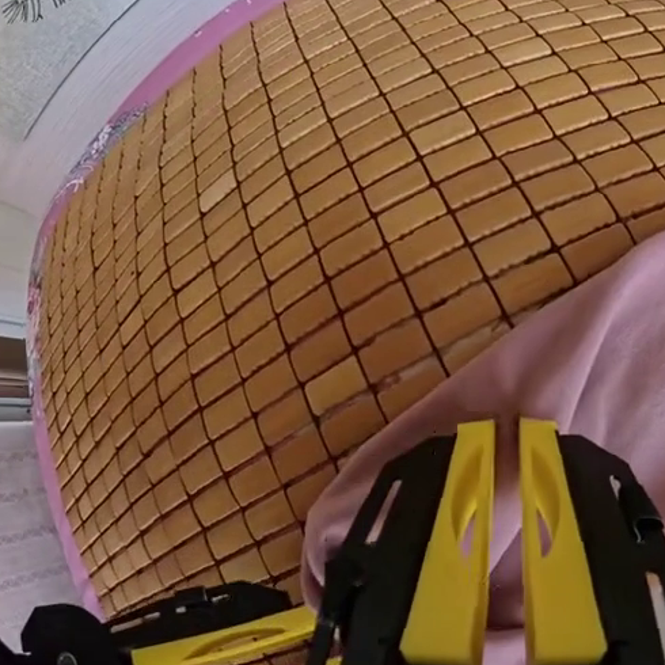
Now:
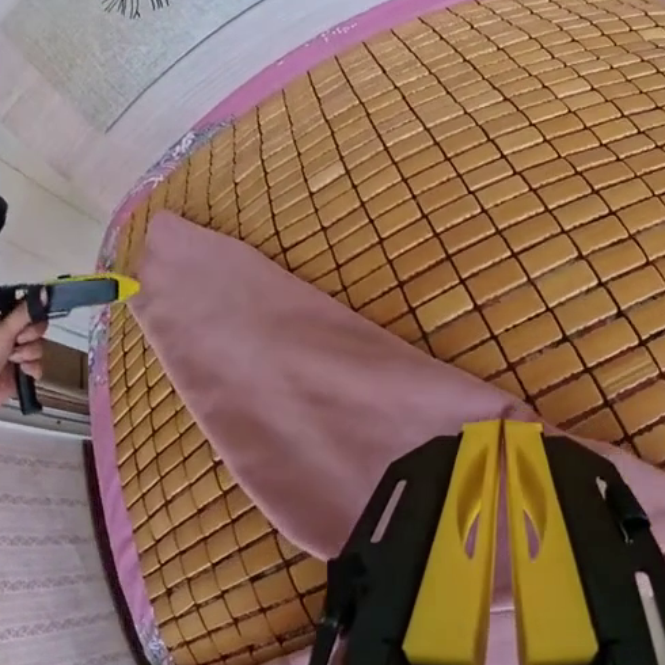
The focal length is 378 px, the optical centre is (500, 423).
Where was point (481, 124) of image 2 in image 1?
[397, 108]
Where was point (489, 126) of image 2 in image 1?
[406, 112]
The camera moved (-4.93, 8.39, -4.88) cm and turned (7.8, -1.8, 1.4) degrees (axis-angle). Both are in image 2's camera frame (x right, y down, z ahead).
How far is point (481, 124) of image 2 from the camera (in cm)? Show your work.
In image 1: (397, 108)
Lens distortion: too large to triangulate
Depth by eye: about 27.2 cm
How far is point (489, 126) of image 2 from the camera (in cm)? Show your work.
In image 1: (406, 112)
Lens distortion: too large to triangulate
Depth by eye: about 27.0 cm
